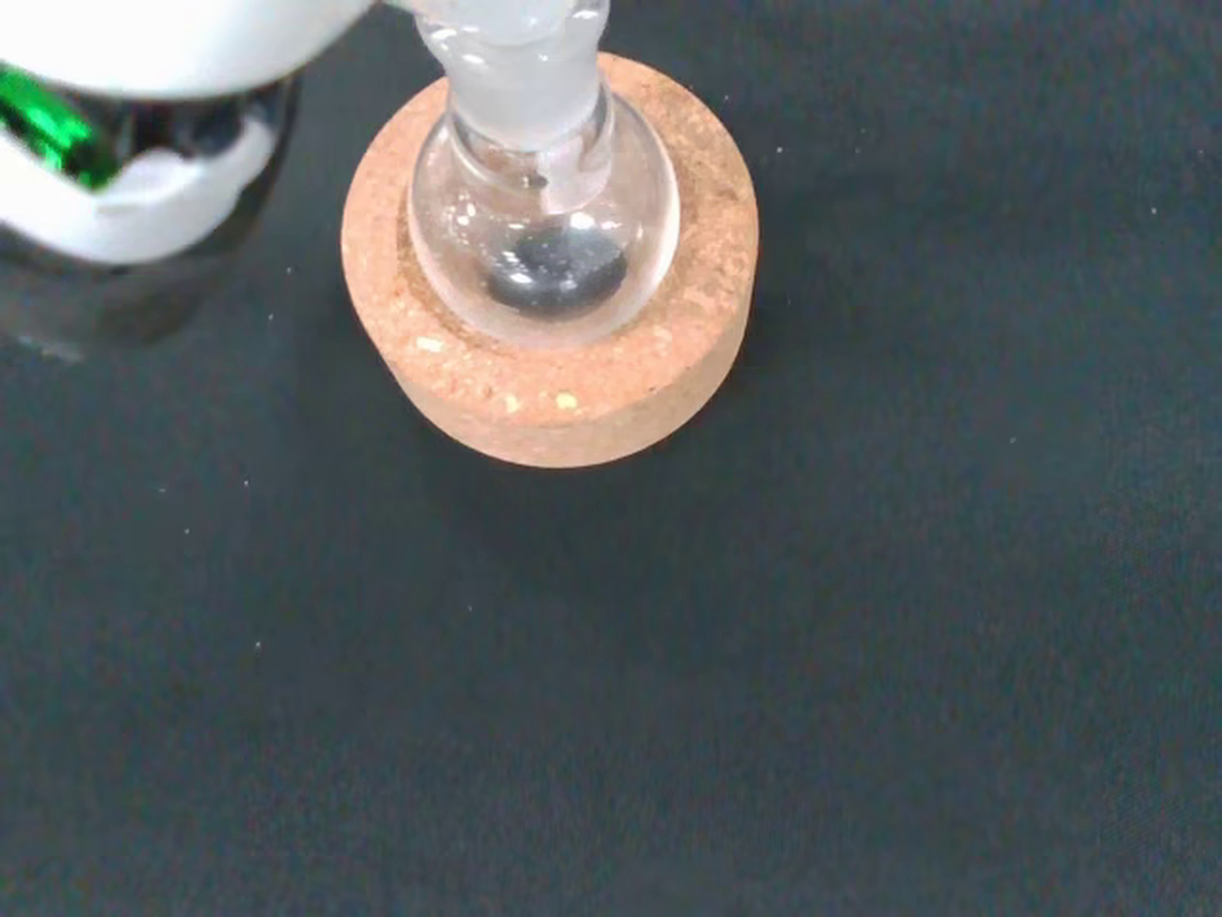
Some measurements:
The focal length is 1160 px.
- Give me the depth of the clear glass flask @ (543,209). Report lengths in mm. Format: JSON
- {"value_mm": 198}
